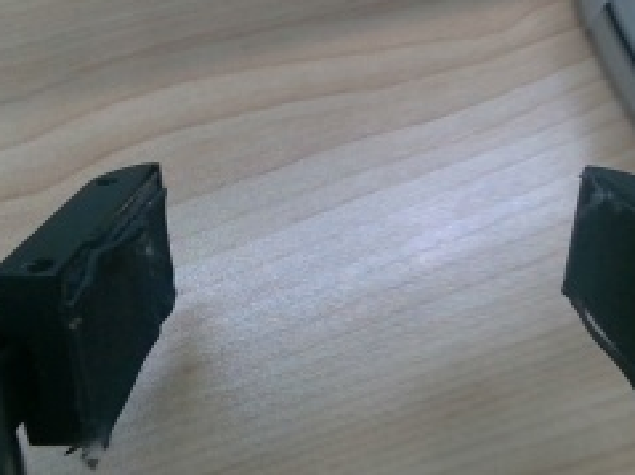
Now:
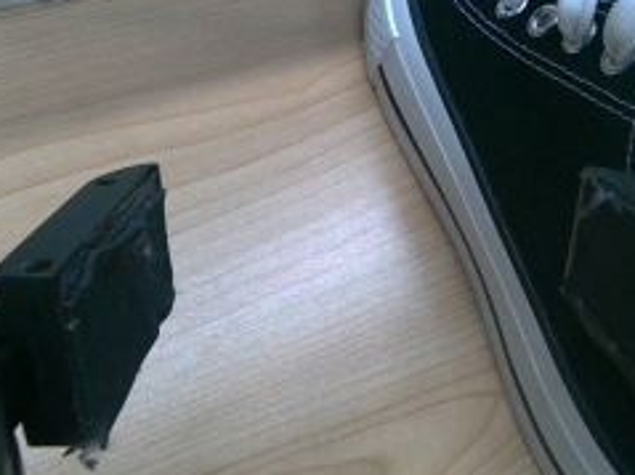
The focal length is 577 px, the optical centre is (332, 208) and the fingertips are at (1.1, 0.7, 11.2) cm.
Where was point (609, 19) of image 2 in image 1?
out of view
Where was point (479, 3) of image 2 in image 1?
out of view
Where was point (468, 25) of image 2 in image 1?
out of view
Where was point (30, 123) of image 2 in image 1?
[182, 52]
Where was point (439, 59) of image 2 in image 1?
out of view
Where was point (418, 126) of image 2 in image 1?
out of view
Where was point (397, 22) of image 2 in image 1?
out of view
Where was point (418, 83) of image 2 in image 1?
out of view
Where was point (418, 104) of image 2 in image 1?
out of view
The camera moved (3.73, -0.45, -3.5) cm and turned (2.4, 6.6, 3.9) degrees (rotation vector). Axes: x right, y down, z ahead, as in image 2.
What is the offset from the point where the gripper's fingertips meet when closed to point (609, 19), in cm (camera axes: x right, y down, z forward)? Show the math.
In image 1: out of view, so can't triangulate
Depth ≈ 15.9 cm
Right of the camera = (x − centre x) × depth ÷ focal length = (609 − 332) × 15.9 ÷ 577 = 7.6 cm
Down from the camera = (y − centre y) × depth ÷ focal length = (19 − 208) × 15.9 ÷ 577 = -5.2 cm
From the fingertips = (right, down, depth) − fingertips = (7.6, -5.2, 15.9) − (1.1, 0.7, 11.2) = (6.5, -5.9, 4.7) cm
Would closing now pinch that exact spot? no
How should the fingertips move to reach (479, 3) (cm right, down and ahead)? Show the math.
In image 1: out of view, so can't triangulate
Depth ≈ 18.6 cm
Right of the camera = (x − centre x) × depth ÷ focal length = (479 − 332) × 18.6 ÷ 577 = 4.7 cm
Down from the camera = (y − centre y) × depth ÷ focal length = (3 − 208) × 18.6 ÷ 577 = -6.6 cm
From the fingertips = (right, down, depth) − fingertips = (4.7, -6.6, 18.6) − (1.1, 0.7, 11.2) = (3.6, -7.3, 7.4) cm
Would closing now pinch that exact spot? no
